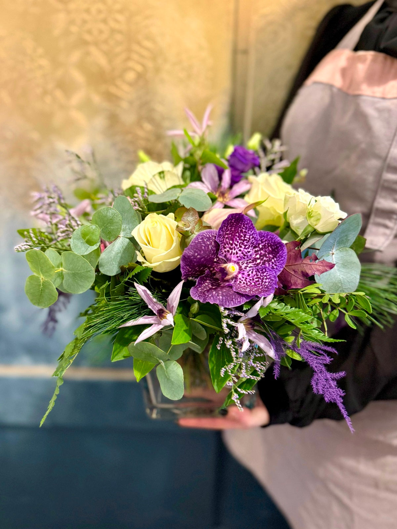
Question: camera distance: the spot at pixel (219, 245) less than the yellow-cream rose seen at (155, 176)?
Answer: Yes.

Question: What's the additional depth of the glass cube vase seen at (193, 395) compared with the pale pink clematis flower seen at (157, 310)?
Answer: I'd say 14.5 centimeters.

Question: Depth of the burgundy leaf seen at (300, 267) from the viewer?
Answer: Estimated at 37.5 centimeters.

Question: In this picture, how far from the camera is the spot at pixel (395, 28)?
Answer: The camera is 52.0 centimeters from the spot at pixel (395, 28).

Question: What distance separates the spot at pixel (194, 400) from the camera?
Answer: The camera is 52.6 centimeters from the spot at pixel (194, 400).

